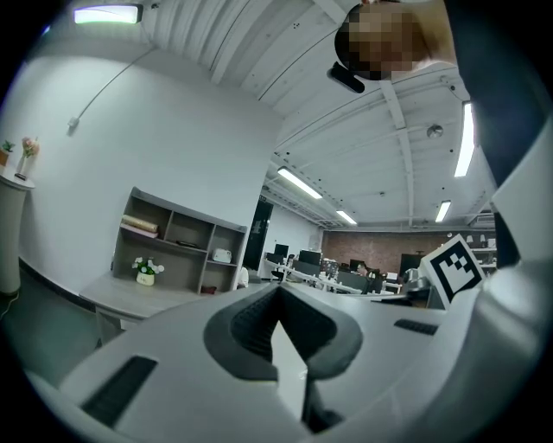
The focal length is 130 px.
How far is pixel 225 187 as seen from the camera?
1043 millimetres

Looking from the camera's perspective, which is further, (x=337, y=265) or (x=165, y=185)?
(x=337, y=265)

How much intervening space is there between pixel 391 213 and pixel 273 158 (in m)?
3.905

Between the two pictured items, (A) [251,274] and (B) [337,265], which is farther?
(A) [251,274]

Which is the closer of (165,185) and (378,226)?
(165,185)

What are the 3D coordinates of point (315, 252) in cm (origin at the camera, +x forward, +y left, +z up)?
(284.3, -89.2, -70.1)

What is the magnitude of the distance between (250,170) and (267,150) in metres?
0.348

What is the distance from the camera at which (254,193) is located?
1.225 m

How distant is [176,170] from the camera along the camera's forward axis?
0.797 meters

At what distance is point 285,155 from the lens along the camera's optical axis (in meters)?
2.264

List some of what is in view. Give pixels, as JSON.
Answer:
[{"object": "small flower pot", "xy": [147, 271]}]

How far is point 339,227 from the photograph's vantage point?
5.161 metres

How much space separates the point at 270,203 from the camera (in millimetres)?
4595

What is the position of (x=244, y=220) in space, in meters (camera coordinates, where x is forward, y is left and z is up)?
(1.153, 0.294, 0.011)

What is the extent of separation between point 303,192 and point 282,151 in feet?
5.052

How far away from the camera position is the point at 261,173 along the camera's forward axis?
1.276m

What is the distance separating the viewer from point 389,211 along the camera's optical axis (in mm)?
3225

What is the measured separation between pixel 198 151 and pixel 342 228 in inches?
214.01
